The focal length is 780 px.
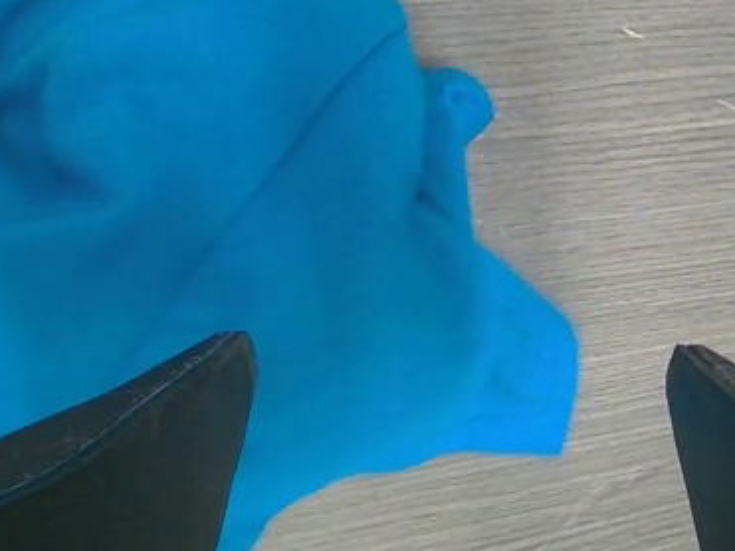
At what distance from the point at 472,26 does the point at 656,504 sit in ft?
0.645

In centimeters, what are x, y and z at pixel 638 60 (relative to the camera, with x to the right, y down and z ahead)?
(9.4, -7.5, 25.9)

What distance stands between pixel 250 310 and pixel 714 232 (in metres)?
0.172

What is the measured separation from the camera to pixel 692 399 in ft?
0.421

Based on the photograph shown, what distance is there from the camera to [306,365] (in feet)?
0.755

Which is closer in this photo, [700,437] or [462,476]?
[700,437]

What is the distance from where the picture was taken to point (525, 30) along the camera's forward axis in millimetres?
252

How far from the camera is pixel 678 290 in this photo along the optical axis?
27.9 cm

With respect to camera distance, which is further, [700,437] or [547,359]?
[547,359]

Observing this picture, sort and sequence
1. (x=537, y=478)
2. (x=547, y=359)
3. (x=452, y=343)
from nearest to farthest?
(x=452, y=343), (x=547, y=359), (x=537, y=478)

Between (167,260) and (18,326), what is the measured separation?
3.9 cm

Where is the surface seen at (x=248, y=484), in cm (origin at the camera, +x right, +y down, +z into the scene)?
(-3.5, 6.3, 24.0)

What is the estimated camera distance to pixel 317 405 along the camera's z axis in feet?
0.762

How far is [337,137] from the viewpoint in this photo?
8.87 inches

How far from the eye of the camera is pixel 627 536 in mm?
299

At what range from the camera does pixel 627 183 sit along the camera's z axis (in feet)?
0.878

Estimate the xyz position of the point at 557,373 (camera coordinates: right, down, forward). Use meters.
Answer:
(0.067, 0.034, 0.267)

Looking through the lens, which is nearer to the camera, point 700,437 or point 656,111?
point 700,437

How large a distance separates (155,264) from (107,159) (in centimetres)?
3.0

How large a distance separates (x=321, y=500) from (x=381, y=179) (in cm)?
11.8

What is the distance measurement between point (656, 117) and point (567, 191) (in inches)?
1.65

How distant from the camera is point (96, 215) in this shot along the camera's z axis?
0.693ft

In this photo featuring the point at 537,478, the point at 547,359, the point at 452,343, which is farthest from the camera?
the point at 537,478
